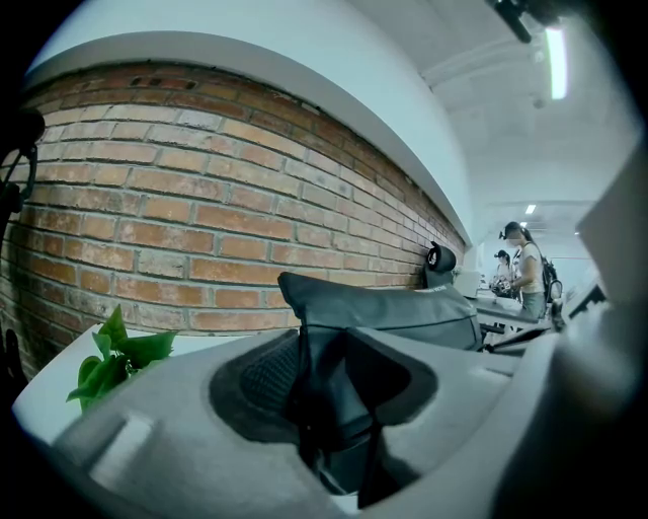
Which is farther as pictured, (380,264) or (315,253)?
(380,264)

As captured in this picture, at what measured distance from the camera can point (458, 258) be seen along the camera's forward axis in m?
1.54

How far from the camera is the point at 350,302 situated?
0.12 metres

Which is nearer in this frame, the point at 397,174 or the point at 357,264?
the point at 357,264

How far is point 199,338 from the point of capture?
270 mm

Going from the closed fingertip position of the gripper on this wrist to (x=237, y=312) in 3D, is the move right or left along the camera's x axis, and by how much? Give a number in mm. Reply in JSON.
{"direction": "left", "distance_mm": 210}

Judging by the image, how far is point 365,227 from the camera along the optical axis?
53.4 centimetres

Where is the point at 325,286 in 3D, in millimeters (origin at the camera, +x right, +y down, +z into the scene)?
(2, 24, 123)

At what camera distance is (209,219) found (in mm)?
277

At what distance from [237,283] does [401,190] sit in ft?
2.56

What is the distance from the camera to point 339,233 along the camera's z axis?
47.3 cm

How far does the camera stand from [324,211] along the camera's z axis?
0.44 meters

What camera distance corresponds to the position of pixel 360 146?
502 millimetres

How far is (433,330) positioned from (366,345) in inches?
4.57

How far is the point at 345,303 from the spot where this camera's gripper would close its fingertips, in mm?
21

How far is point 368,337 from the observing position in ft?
0.27

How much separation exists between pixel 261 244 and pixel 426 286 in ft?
2.46

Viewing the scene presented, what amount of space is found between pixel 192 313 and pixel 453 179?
1.56m

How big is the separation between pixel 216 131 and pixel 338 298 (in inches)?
17.55

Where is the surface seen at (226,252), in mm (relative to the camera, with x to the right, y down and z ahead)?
(-213, -10, 303)

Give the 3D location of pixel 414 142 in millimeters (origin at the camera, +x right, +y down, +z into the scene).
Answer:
(377, -476, 488)

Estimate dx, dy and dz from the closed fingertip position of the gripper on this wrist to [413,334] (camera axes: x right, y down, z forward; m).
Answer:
(0.078, 0.020, 0.015)

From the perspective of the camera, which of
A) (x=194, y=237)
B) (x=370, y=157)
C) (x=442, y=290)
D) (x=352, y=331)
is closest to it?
(x=352, y=331)

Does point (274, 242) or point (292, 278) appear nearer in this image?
point (292, 278)

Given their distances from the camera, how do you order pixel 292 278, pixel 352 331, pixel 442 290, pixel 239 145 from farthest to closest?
pixel 239 145
pixel 442 290
pixel 292 278
pixel 352 331

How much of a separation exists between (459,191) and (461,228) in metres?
0.38

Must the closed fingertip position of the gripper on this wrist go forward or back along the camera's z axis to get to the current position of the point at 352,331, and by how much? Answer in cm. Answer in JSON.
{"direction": "back", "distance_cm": 1.8}
